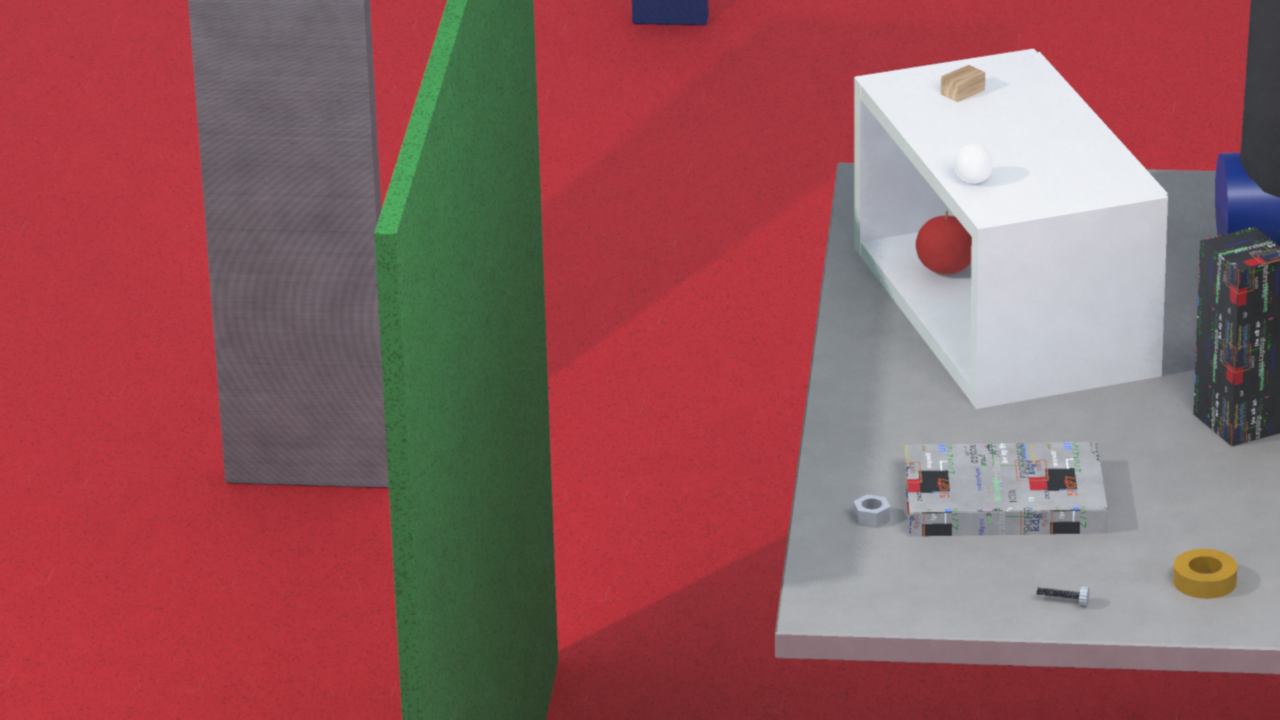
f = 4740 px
* **the block near (x=962, y=83) depth value:** 16.3 feet.
* **camera depth of pixel (x=1161, y=356):** 15.9 feet.
* **camera range to the box near (x=1238, y=336):** 15.3 feet.
